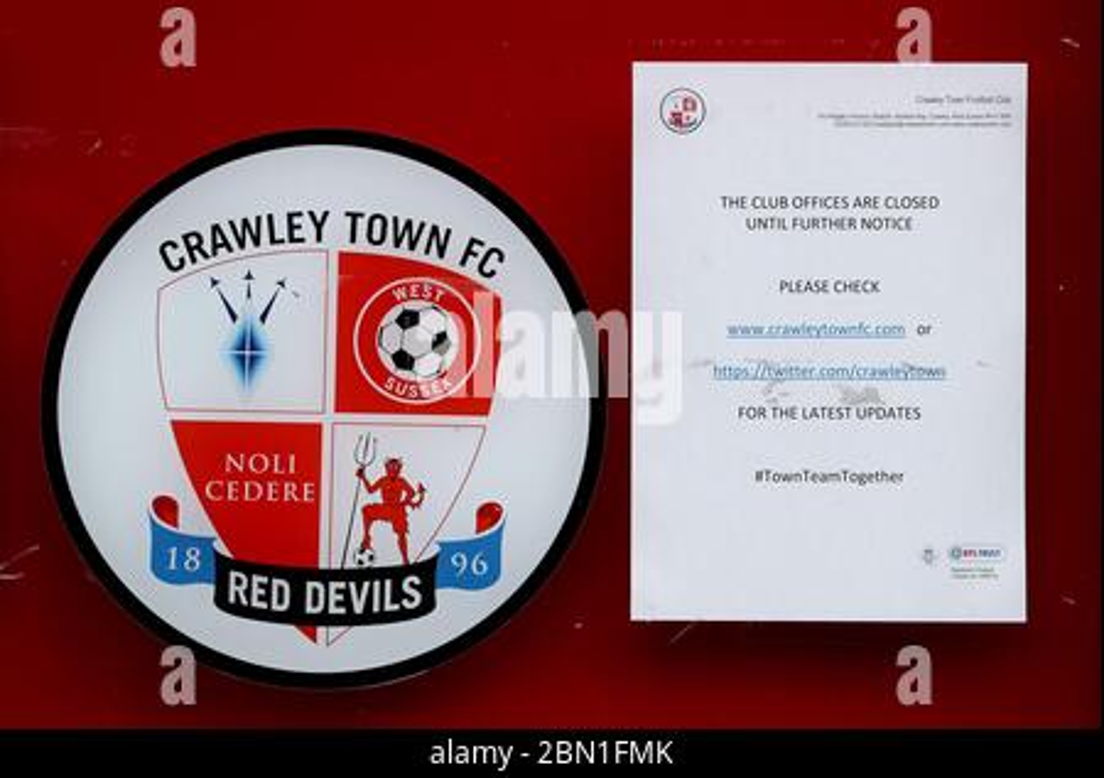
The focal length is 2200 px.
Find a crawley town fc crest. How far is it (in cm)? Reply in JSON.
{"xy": [315, 408], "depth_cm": 117.7}
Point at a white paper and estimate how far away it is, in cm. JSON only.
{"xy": [842, 359], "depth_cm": 117.9}
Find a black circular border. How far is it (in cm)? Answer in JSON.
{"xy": [77, 303], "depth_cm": 117.1}
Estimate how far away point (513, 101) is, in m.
1.189
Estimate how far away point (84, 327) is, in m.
1.173
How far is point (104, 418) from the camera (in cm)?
117.4
